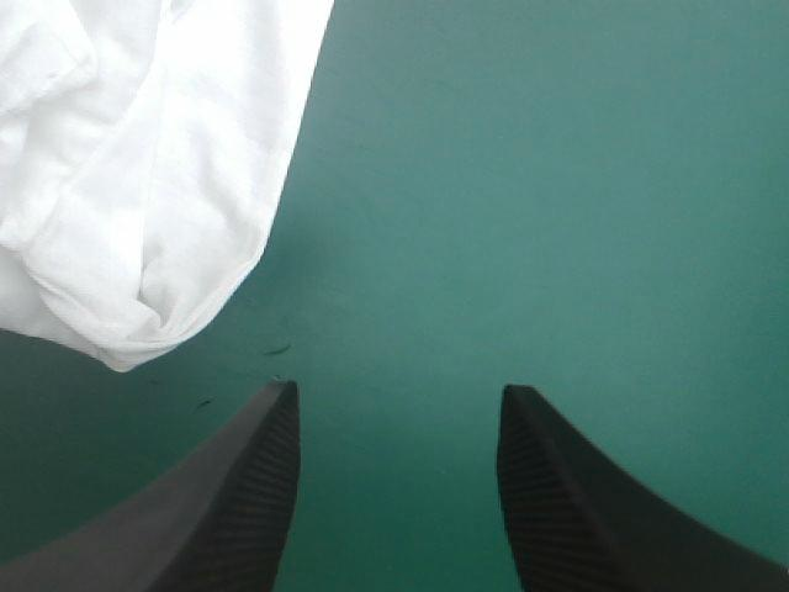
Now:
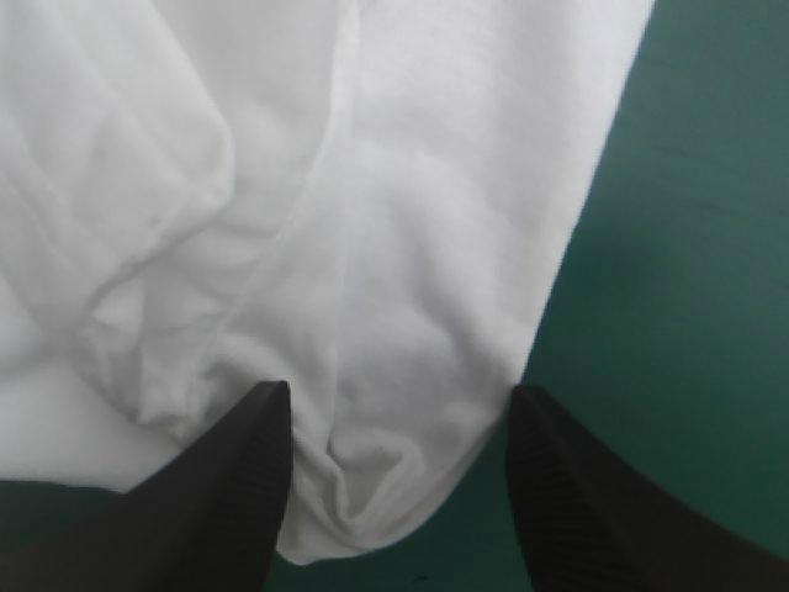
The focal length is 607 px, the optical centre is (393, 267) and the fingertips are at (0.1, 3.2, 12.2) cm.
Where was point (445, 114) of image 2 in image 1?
[224, 82]
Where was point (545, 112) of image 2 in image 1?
[275, 84]
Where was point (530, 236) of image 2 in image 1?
[269, 154]
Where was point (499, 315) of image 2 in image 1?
[253, 199]
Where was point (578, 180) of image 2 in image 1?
[295, 122]
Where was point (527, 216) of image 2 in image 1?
[267, 142]
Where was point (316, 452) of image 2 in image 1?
[130, 290]
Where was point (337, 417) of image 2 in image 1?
[146, 265]
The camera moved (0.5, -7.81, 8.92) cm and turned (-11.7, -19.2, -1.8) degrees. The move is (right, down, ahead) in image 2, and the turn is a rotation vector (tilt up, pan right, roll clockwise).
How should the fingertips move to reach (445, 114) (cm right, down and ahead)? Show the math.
In image 1: (224, 82)
Lens distortion: small
With the camera's turn undone = (224, 82) rotated by (11.7, 19.2, 1.8) degrees = (435, -58)
Shift in y = -58 − 114 = -172 px
Pixels from centre = -58 − 267 = -325 px
Depth = (focal length × move down − pixels from centre × move ahead) ÷ shift = (607 × (-7.81) − (-325) × 8.92) ÷ (-172) = (-4740.67 − (-2899)) ÷ (-172) = -1841.67 ÷ (-172) = 10.7 cm
Right of the camera = (x − centre x) × depth ÷ focal length = (445 − 393) × 10.7 ÷ 607 = 0.9 cm
Down from the camera = (y − centre y) × depth ÷ focal length = (114 − 267) × 10.7 ÷ 607 = -2.7 cm
From the fingertips = (right, down, depth) − fingertips = (0.9, -2.7, 10.7) − (0.1, 3.2, 12.2) = (0.8, -5.9, -1.5) cm
Between the fingers? no
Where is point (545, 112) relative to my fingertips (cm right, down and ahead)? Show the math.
In image 1: (275, 84)
Lens distortion: small
With the camera's turn undone = (275, 84) rotated by (11.7, 19.2, 1.8) degrees = (488, -62)
Shift in y = -62 − 112 = -174 px
Pixels from centre = -62 − 267 = -329 px
Depth = (focal length × move down − pixels from centre × move ahead) ÷ shift = (607 × (-7.81) − (-329) × 8.92) ÷ (-174) = (-4740.67 − (-2934.68)) ÷ (-174) = -1805.99 ÷ (-174) = 10.4 cm
Right of the camera = (x − centre x) × depth ÷ focal length = (545 − 393) × 10.4 ÷ 607 = 2.6 cm
Down from the camera = (y − centre y) × depth ÷ focal length = (112 − 267) × 10.4 ÷ 607 = -2.7 cm
From the fingertips = (right, down, depth) − fingertips = (2.6, -2.7, 10.4) − (0.1, 3.2, 12.2) = (2.5, -5.9, -1.8) cm
Between the fingers? no
